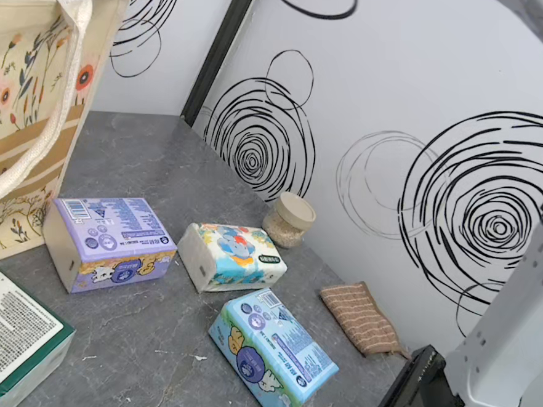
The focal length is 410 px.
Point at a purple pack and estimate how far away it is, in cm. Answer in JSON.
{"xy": [106, 236], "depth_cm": 48.6}
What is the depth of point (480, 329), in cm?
43.7
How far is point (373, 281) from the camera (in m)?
0.831
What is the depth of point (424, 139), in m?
0.742
